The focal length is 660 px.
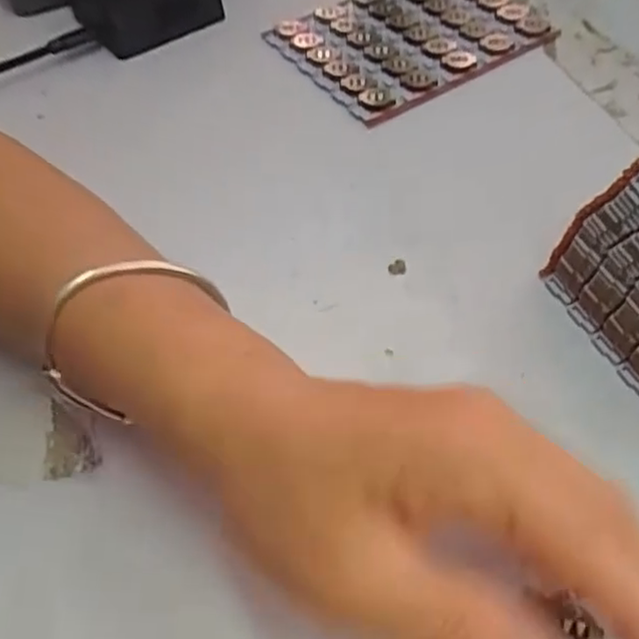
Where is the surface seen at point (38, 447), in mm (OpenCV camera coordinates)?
(-112, 53, 273)

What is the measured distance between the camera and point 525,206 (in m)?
0.444

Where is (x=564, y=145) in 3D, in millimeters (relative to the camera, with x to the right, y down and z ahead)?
(152, -106, 407)

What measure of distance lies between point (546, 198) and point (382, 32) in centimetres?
14.9

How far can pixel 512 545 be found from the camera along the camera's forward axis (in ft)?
0.494

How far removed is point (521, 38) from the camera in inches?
16.52

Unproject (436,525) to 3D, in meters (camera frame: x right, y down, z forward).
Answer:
(0.029, 0.050, 0.154)

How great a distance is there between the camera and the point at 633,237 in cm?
24.7

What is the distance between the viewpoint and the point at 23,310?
26.7cm

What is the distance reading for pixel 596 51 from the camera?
0.410 m

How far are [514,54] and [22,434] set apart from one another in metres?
0.348

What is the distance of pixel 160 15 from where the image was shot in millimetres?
438

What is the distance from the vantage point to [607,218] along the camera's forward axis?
257mm

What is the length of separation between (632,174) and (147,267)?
181 millimetres

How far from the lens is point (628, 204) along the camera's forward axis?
0.248 metres
